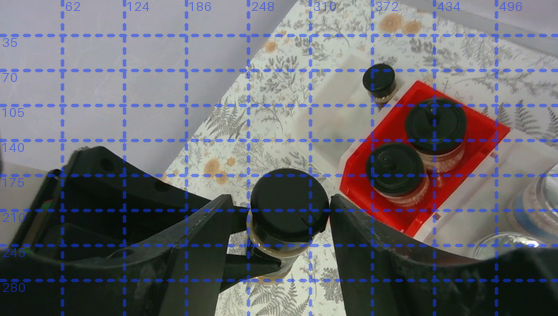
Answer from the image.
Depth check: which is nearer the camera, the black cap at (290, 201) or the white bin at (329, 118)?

The black cap

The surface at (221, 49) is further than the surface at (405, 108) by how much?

0.279 metres

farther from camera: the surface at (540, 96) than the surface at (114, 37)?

No

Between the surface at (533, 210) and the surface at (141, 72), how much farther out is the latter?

0.329 metres

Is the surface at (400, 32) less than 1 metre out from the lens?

Yes

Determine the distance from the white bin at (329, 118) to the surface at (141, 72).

0.391 metres

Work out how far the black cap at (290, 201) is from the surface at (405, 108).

0.293 metres

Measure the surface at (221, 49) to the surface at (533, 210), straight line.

0.617 metres

